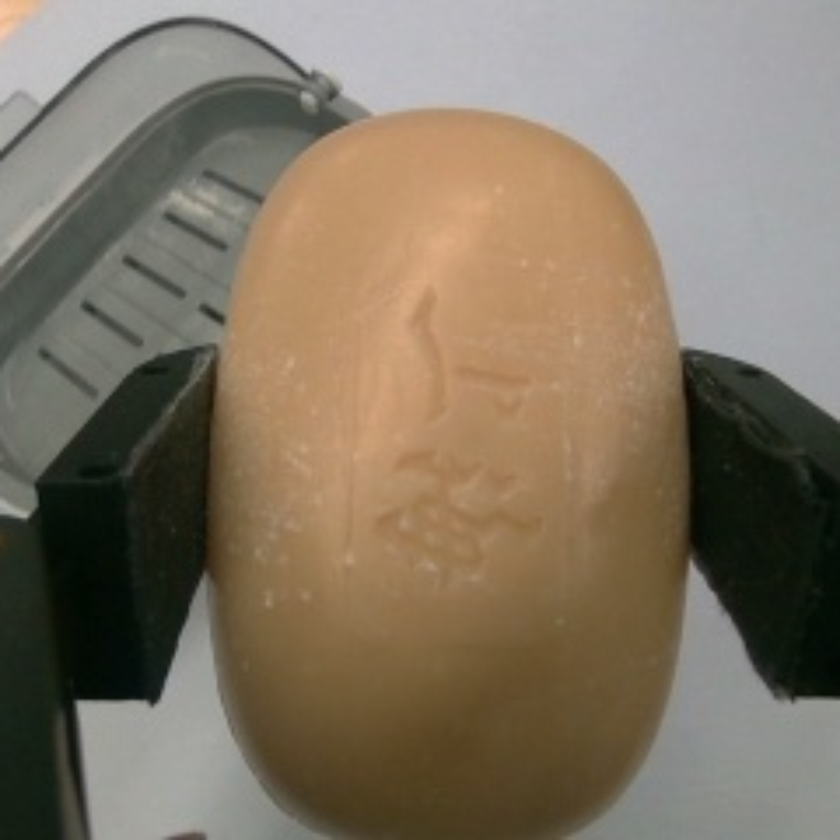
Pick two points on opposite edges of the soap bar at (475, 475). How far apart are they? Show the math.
True size ≈ 5.8 cm
Endpoints: (211, 475), (684, 475)
Size in the image = 684 − 211 = 473 px
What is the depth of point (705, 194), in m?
0.23
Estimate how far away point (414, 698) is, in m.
0.08
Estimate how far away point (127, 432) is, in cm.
8.1
